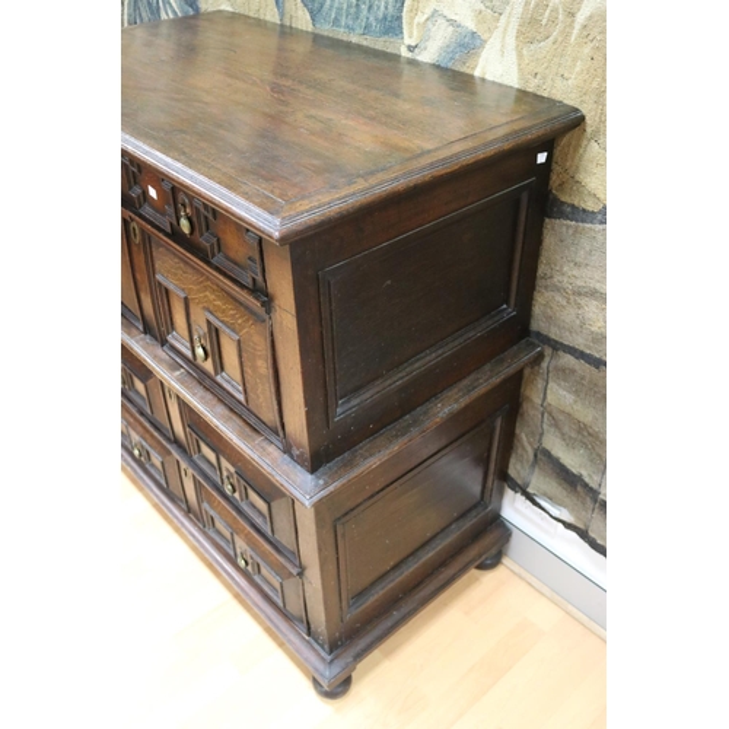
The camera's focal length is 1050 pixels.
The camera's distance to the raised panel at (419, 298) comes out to 1.69 m.
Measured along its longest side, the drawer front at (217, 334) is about 0.41 m.
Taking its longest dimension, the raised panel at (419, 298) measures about 0.44 m.
